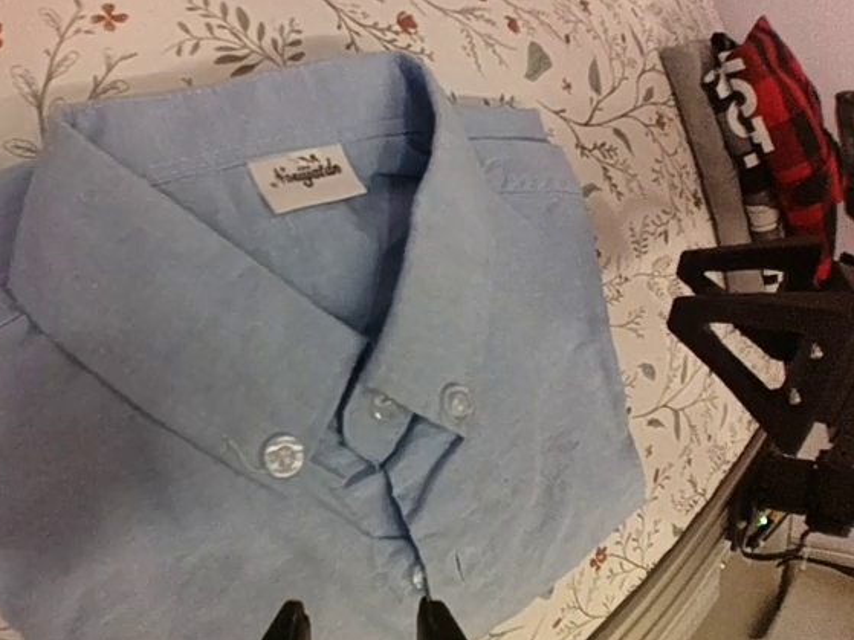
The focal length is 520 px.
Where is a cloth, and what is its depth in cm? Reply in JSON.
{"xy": [208, 408], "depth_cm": 12.8}
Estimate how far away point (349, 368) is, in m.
0.145
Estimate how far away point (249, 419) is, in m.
0.133
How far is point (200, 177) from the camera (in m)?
0.132
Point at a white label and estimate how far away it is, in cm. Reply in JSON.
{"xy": [313, 176], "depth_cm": 14.8}
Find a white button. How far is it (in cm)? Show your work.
Location: (283, 455)
Endpoints: (263, 455), (303, 455)
Span in the image = 303 − 263 = 40 px
Physical span ≈ 1.1 cm
Depth = focal length × physical span ÷ span in the image = 520 × 1.1 ÷ 40 = 14.3 cm
